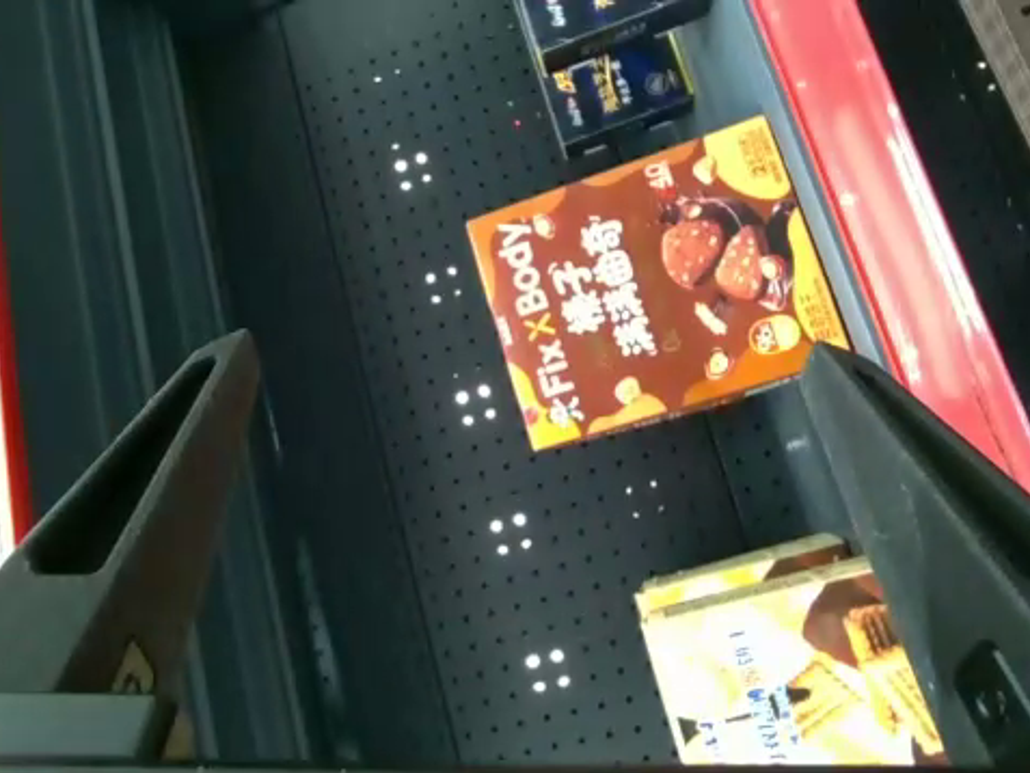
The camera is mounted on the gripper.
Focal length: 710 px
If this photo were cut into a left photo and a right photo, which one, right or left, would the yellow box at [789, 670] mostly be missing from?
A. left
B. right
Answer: A. left
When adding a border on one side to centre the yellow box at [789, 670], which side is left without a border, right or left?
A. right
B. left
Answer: B. left
